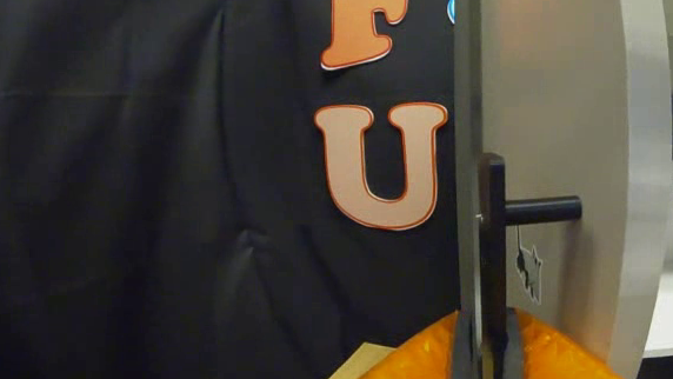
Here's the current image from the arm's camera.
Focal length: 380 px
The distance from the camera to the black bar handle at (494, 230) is 0.102 m.
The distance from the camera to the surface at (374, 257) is 0.811 m.
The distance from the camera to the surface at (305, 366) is 1.053 m.
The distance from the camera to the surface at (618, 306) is 0.080 m.
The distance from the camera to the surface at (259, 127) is 0.886 m.
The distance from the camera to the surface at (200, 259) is 0.919 m.
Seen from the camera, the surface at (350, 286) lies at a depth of 0.883 m.
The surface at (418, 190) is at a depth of 0.717 m.
